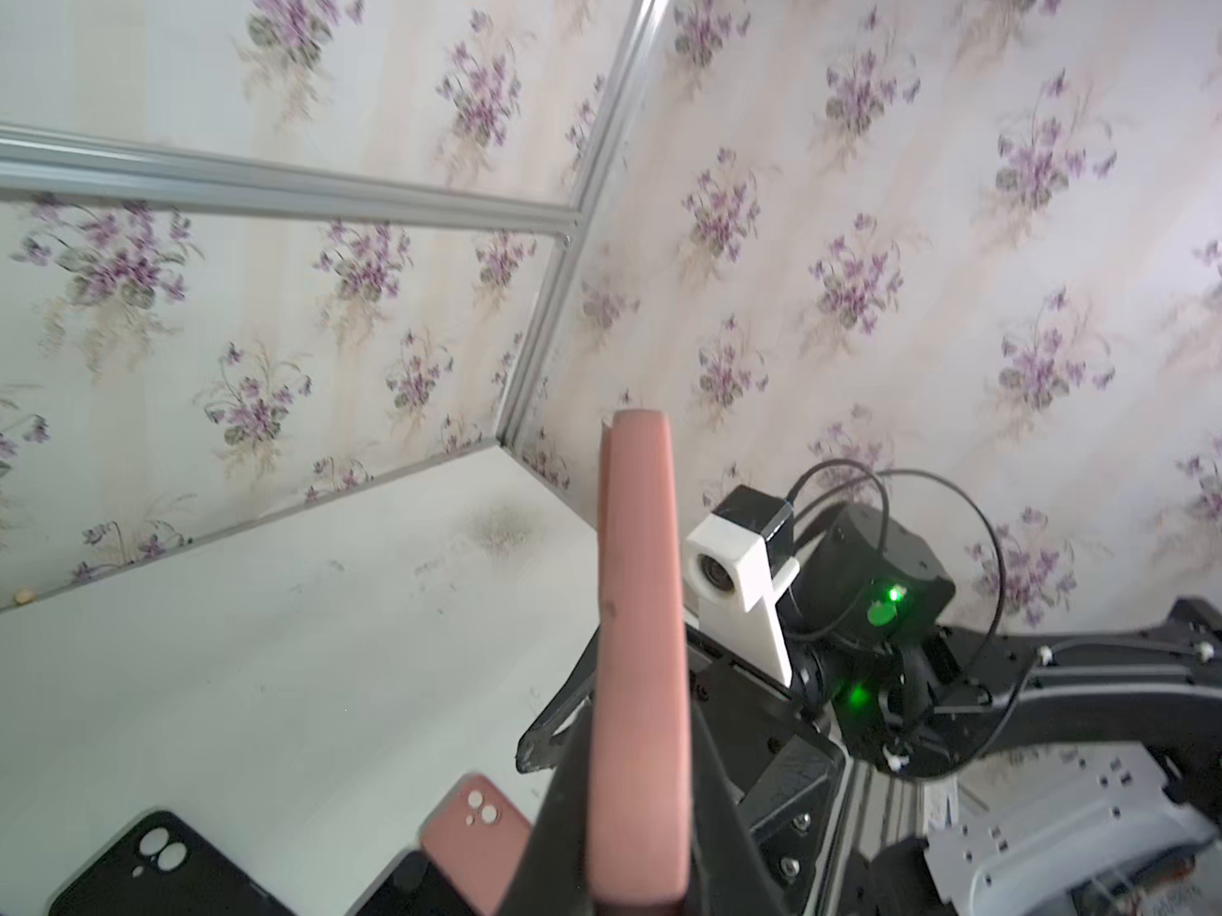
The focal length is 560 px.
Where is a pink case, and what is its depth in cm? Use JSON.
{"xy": [635, 850], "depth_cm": 6.1}
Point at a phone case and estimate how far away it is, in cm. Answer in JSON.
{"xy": [475, 833], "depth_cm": 49.9}
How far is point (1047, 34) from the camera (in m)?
0.606
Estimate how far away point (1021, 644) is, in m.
0.363
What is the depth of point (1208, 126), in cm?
55.7
